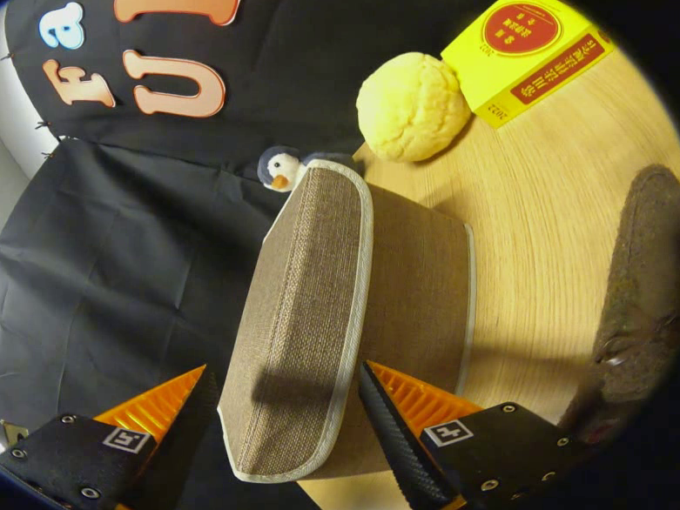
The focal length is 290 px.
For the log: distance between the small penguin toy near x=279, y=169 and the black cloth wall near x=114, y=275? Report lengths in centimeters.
approximately 75.4 centimeters

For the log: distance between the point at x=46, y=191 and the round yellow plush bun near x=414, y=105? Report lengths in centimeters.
approximately 138.6 centimeters

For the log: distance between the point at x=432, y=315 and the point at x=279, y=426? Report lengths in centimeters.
approximately 13.4 centimeters

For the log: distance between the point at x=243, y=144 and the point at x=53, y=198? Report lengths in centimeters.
approximately 88.0 centimeters

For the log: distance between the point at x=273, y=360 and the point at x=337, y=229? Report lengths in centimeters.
approximately 8.8 centimeters

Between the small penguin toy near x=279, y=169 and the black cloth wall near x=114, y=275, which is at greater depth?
the black cloth wall

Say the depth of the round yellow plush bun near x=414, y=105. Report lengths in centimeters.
approximately 25.8 centimeters

